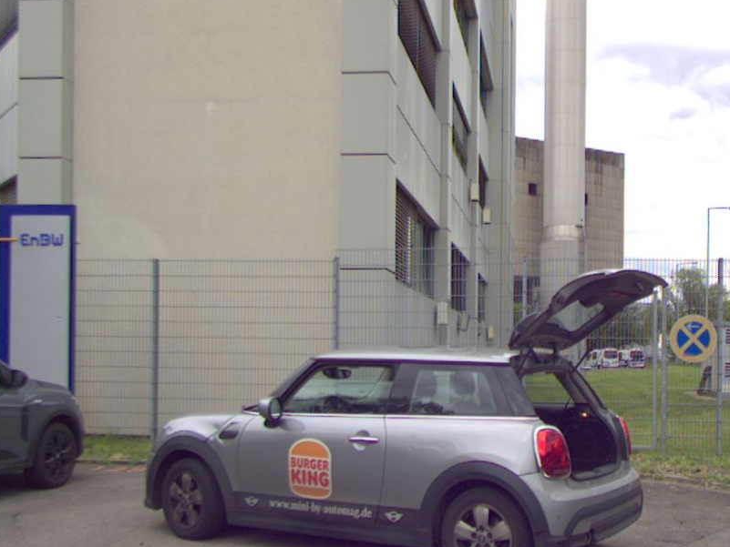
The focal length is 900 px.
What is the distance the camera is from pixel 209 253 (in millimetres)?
14411

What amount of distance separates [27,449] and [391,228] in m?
6.59

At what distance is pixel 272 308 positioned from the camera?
1412 centimetres

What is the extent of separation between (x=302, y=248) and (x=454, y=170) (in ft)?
33.7

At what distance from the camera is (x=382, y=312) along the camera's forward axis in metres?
13.4

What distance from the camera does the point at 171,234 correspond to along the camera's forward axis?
14.6 meters

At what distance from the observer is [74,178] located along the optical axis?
15.0 meters

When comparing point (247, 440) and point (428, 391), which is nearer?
point (428, 391)

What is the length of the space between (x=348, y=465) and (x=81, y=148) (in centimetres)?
1044

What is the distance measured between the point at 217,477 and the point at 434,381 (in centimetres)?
180

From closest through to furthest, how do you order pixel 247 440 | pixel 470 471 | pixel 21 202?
pixel 470 471 < pixel 247 440 < pixel 21 202

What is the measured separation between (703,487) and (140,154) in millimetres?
9900

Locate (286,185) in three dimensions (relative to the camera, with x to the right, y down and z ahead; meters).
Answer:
(-1.16, -1.28, 14.24)

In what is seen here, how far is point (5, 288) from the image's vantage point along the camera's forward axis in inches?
485

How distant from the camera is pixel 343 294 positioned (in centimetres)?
1358

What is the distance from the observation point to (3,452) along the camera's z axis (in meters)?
8.48

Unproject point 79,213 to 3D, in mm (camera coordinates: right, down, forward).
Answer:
(-4383, -868, 14914)

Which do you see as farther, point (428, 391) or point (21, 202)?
point (21, 202)

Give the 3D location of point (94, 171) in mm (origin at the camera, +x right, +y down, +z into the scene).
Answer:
(-4141, -1496, 14908)

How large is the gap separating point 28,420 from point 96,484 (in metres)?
0.93

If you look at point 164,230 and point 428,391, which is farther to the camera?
point 164,230

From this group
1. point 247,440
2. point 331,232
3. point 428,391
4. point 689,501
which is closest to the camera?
point 428,391

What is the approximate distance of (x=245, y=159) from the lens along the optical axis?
14404mm
